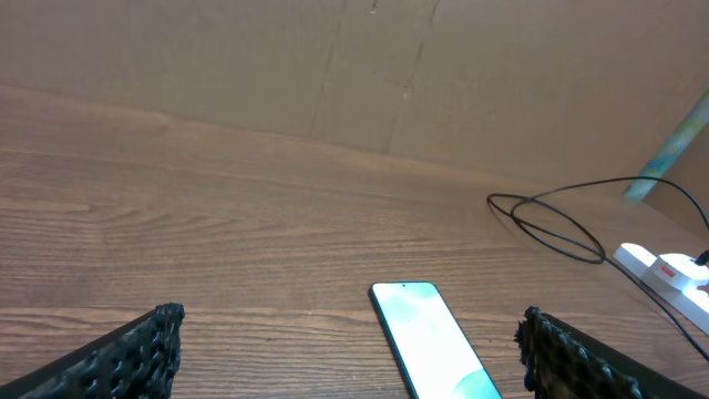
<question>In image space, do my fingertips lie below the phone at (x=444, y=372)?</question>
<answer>No.</answer>
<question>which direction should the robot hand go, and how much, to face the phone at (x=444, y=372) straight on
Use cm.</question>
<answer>7.3 centimeters right and 18.1 centimeters down.</answer>
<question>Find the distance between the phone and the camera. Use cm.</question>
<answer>Around 29.0 centimeters.</answer>
